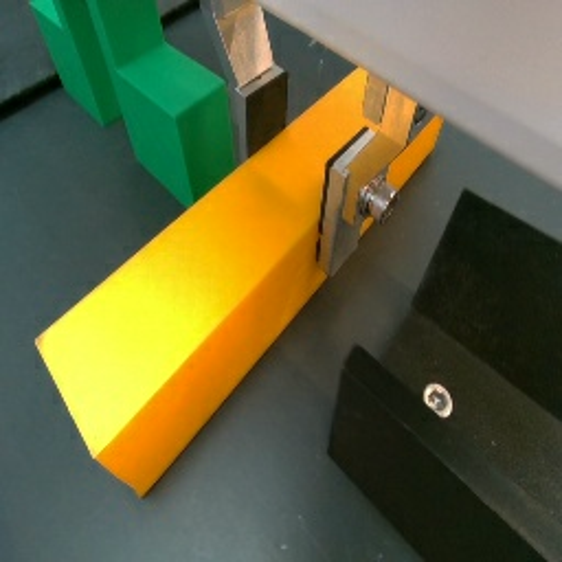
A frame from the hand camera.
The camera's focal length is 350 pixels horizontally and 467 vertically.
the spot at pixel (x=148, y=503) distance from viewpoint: 116 mm
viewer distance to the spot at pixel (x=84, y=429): 88 mm
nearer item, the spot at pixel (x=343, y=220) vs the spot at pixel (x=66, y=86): the spot at pixel (x=343, y=220)
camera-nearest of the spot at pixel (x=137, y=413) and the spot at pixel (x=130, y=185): the spot at pixel (x=137, y=413)
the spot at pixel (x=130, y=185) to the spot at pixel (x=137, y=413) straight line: 135 mm
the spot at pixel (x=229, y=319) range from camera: 106 mm
